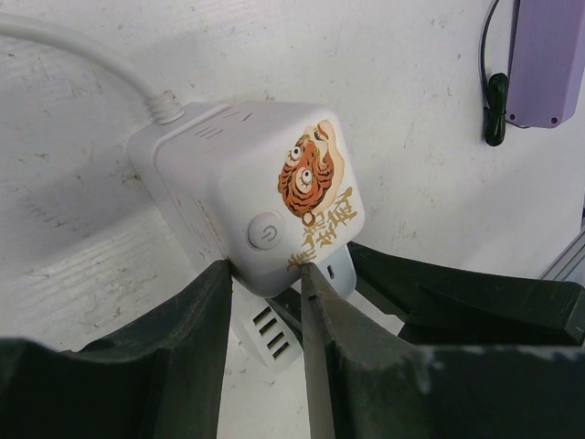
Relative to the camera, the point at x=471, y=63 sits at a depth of 33.9cm.
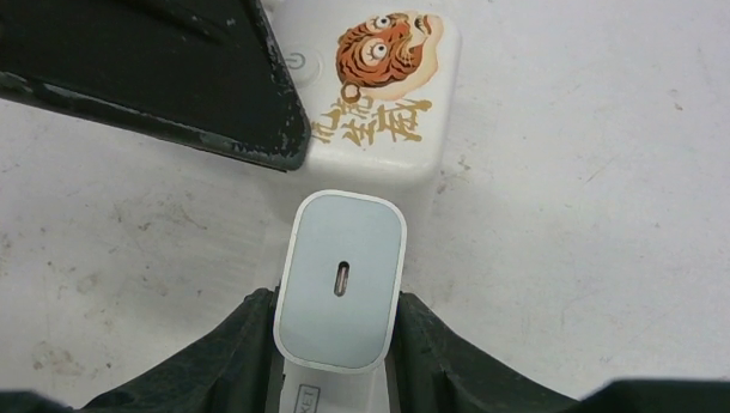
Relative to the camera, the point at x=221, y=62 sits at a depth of 10.9cm.
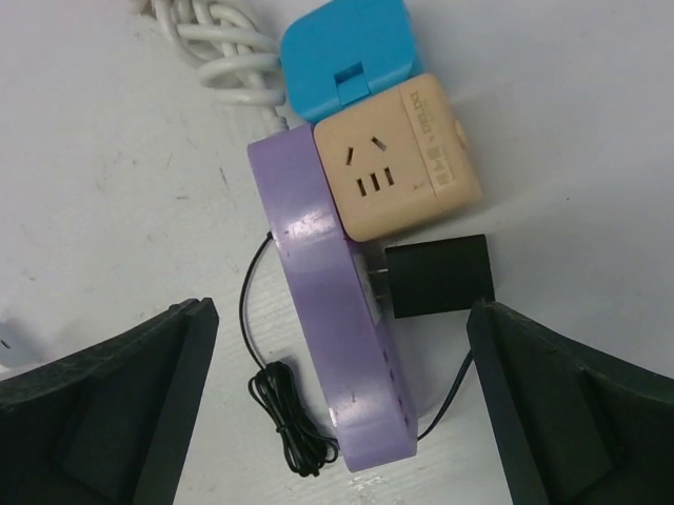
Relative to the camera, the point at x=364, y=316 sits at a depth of 19.9cm.
